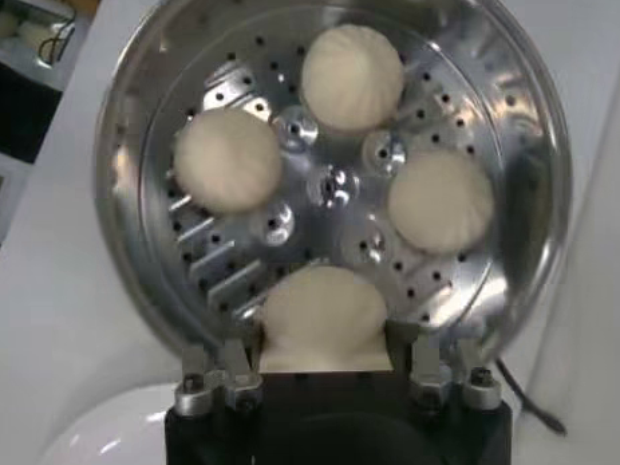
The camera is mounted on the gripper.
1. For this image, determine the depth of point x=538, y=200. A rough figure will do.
0.30 m
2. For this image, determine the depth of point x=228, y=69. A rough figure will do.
0.34 m
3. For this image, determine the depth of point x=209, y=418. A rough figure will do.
0.14 m
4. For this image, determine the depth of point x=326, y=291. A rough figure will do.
0.24 m
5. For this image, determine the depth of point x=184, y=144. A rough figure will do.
0.30 m
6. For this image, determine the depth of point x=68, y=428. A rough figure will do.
0.43 m
